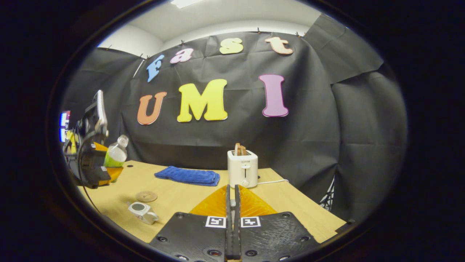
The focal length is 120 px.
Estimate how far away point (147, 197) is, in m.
0.30
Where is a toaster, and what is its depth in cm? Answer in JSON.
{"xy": [242, 168], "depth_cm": 45.2}
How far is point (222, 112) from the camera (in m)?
0.70
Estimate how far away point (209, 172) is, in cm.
62.9
